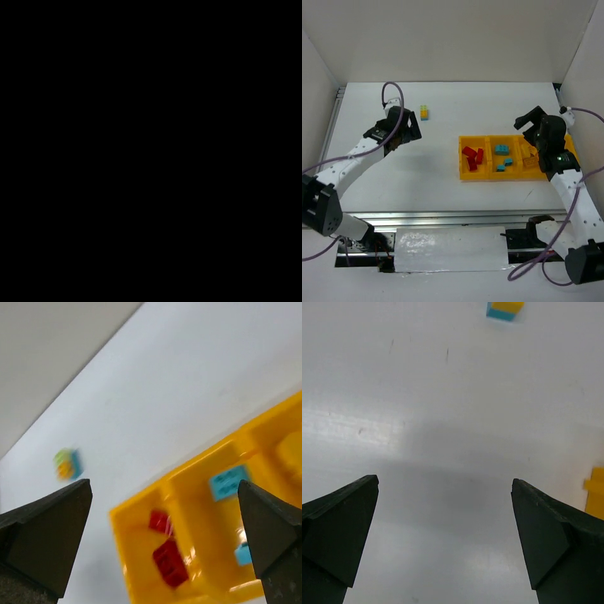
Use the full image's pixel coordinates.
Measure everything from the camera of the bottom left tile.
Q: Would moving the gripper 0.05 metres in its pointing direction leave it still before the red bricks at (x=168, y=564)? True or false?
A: False.
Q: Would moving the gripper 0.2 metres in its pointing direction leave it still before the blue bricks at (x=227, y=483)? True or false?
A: False.
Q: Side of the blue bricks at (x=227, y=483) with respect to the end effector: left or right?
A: Right.
